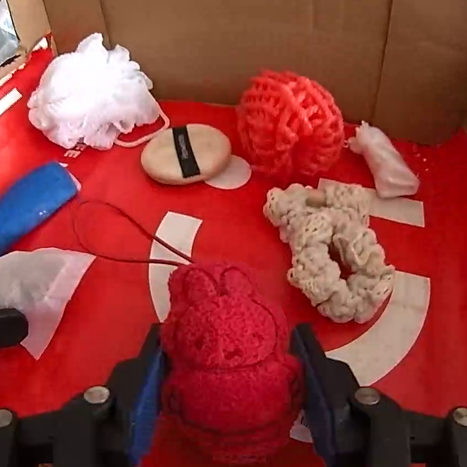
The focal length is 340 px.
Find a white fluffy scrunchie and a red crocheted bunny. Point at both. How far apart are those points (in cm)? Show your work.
White fluffy scrunchie: pixel (316, 221), depth: about 13.4 cm
Red crocheted bunny: pixel (234, 383), depth: about 8.8 cm
Offset in the image plane: about 5.9 cm
Depth offset = 13.4 - 8.8 = 4.6 cm
Straight-line distance = sqrt(offset in the image plane^2 + depth offset^2) = sqrt(5.9^2 + 4.6^2) = 7.5 cm
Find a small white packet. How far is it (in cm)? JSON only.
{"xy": [38, 283], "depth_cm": 12.9}
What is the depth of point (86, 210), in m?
0.183
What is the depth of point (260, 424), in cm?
8.4
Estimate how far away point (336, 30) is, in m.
0.173
